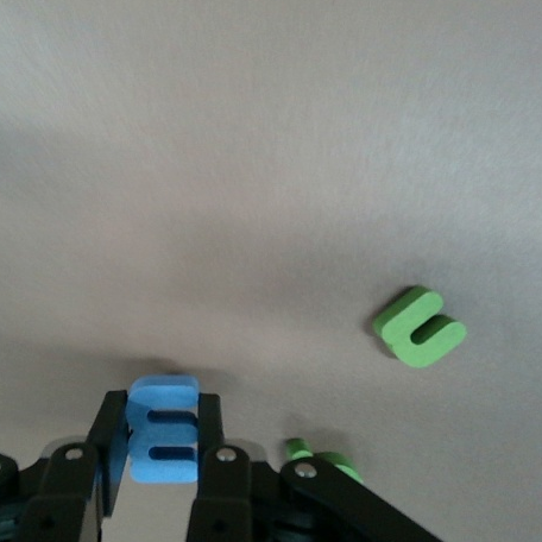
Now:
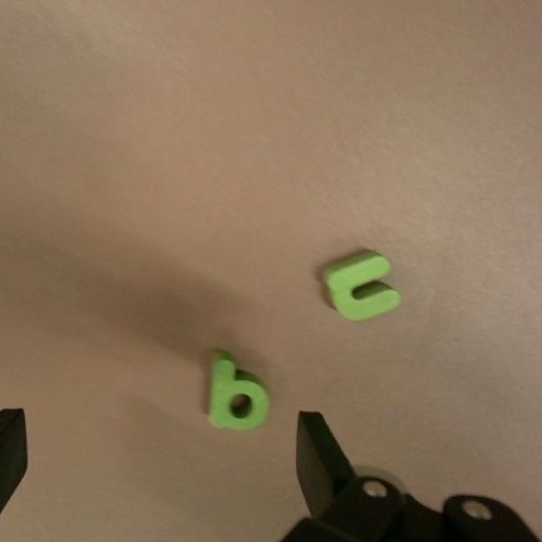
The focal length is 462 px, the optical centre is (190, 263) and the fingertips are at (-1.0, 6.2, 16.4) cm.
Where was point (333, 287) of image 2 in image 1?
[389, 339]
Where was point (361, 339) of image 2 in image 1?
[438, 380]
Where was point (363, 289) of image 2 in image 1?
[422, 331]
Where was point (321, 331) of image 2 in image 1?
[392, 386]
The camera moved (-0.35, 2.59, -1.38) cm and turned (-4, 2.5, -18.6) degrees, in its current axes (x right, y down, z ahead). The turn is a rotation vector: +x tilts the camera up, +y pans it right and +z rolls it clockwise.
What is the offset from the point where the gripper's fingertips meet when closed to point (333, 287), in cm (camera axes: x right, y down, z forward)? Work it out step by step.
In image 1: (389, 339)
Lens distortion: small
With the camera's turn undone = (389, 339) rotated by (4, -2.5, 18.6) degrees = (335, 360)
Shift in y = 360 - 287 = 73 px
Pixels from centre = 360 - 263 = 97 px
Depth = (focal length × move down - pixels from centre × move ahead) / shift = (462 × 2.59 - 97 × (-1.38)) / 73 = (1196.58 - (-133.86)) / 73 = 1330.44 / 73 = 18.2 cm
Right of the camera = (x - centre x) × depth / focal length = (333 - 190) × 18.2 / 462 = 5.6 cm
Down from the camera = (y - centre y) × depth / focal length = (287 - 263) × 18.2 / 462 = 0.9 cm
From the fingertips = (right, down, depth) - fingertips = (5.6, 0.9, 18.2) - (-1.0, 6.2, 16.4) = (6.6, -5.3, 1.8) cm
Between the fingers? no
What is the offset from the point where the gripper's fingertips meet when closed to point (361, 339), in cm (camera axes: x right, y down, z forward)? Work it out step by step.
In image 1: (438, 380)
Lens distortion: small
With the camera's turn undone = (438, 380) rotated by (4, -2.5, 18.6) degrees = (366, 411)
Shift in y = 411 - 339 = 72 px
Pixels from centre = 411 - 263 = 148 px
Depth = (focal length × move down - pixels from centre × move ahead) / shift = (462 × 2.59 - 148 × (-1.38)) / 72 = (1196.58 - (-204.24)) / 72 = 1400.82 / 72 = 19.5 cm
Right of the camera = (x - centre x) × depth / focal length = (361 - 190) × 19.5 / 462 = 7.2 cm
Down from the camera = (y - centre y) × depth / focal length = (339 - 263) × 19.5 / 462 = 3.2 cm
From the fingertips = (right, down, depth) - fingertips = (7.2, 3.2, 19.5) - (-1.0, 6.2, 16.4) = (8.2, -3.0, 3.1) cm
Between the fingers? no
